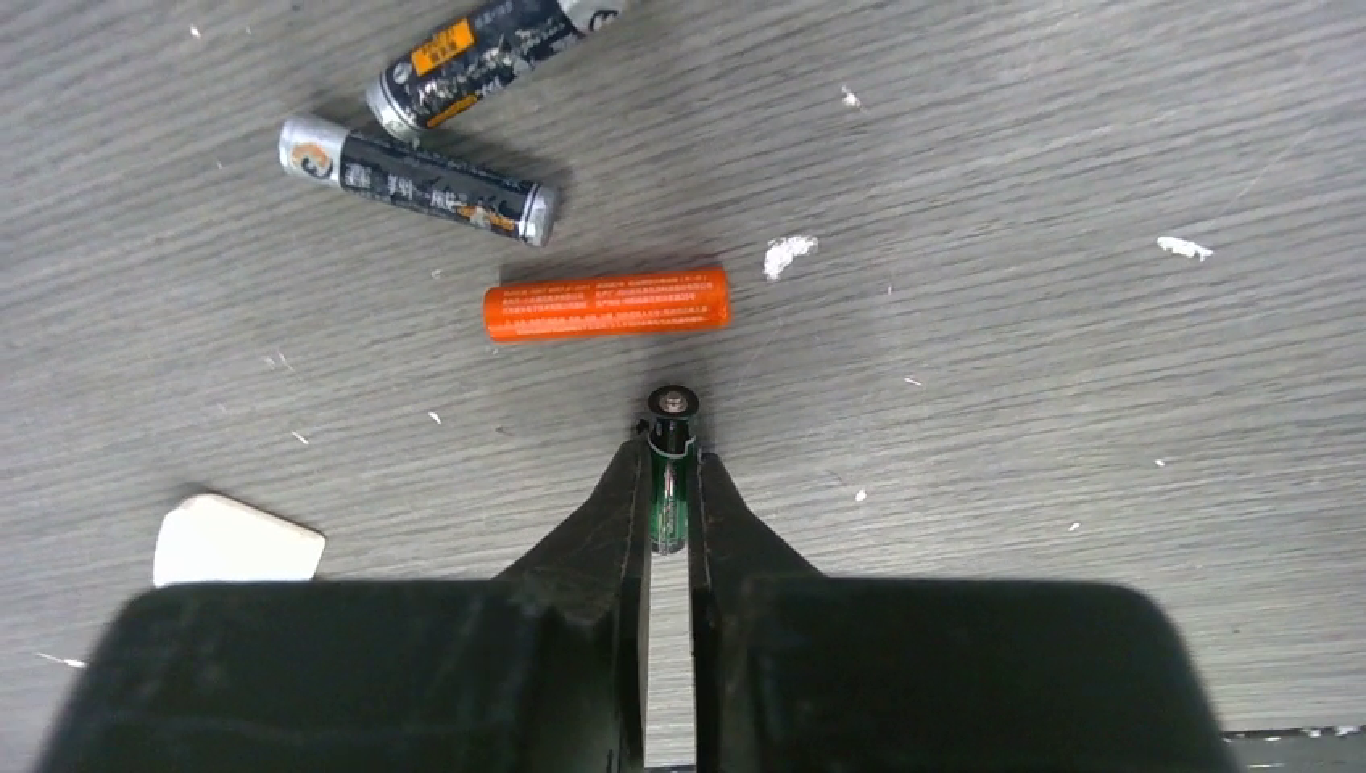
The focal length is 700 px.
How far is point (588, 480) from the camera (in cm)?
16.0
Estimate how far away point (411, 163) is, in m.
0.11
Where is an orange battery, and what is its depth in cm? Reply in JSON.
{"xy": [666, 301], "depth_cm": 11.8}
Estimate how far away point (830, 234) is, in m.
0.12
